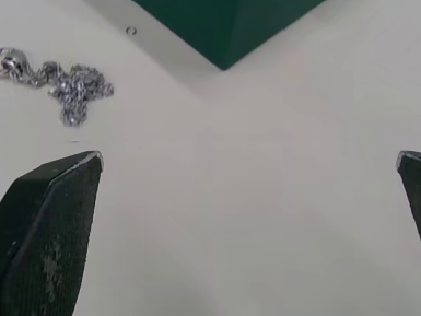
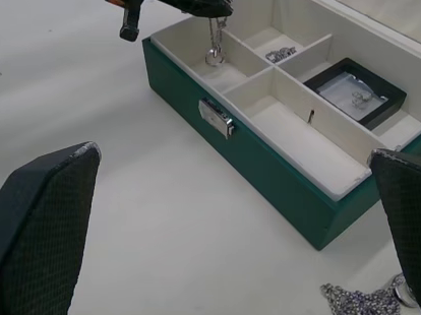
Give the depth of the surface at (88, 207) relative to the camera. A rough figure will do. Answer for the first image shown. 0.09 metres.
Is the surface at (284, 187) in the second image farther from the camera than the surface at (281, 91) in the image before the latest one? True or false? True.
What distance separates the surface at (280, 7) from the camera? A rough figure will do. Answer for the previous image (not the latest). 0.22 metres.
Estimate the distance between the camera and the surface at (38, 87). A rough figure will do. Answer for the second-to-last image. 0.20 metres.
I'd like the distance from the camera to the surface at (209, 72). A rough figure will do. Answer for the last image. 0.38 metres.
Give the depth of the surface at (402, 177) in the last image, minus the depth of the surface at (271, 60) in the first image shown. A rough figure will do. -0.14 metres.
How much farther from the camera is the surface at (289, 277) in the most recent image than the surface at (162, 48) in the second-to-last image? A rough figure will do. 0.04 metres.
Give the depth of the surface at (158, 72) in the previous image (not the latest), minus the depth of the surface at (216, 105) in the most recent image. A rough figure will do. -0.07 metres.
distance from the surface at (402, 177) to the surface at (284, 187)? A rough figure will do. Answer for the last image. 0.18 metres.
